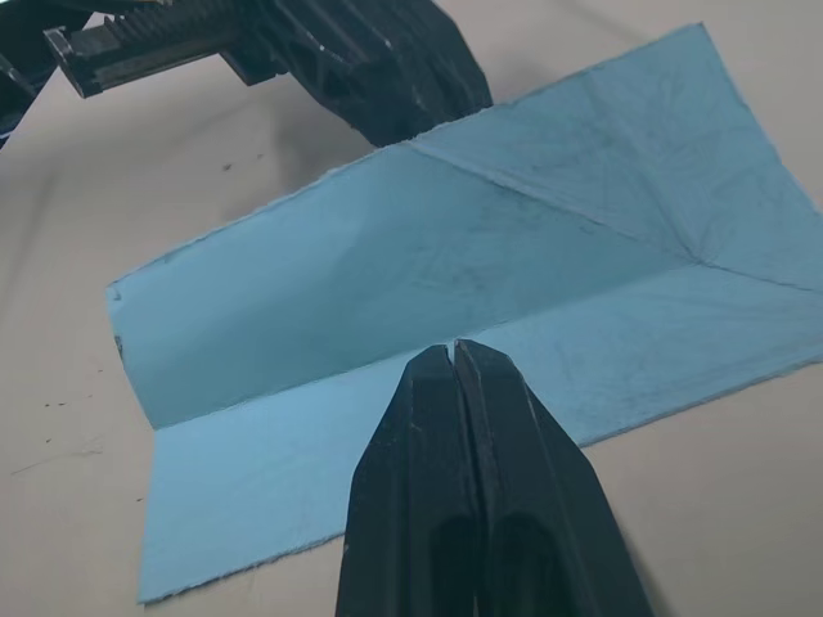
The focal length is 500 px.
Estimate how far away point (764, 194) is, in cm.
11.4
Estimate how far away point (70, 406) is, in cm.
13.6
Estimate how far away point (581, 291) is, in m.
0.114
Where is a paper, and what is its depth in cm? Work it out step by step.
Pixel: (610, 228)
Opposite edges: (147, 415), (792, 180)
Apparent size = √((792 - 147)² + (415 - 180)²) = 686 px
Real size ≈ 16.2 cm
Depth = focal length × real size / apparent size = 500 × 16.2 / 686 = 11.8 cm
